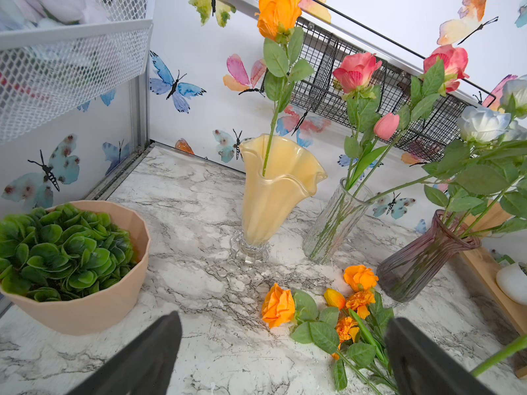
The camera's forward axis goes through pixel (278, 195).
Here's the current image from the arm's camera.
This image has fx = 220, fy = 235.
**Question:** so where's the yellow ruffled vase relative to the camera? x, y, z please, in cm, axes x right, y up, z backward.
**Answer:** (-1.3, 1.0, -33.2)

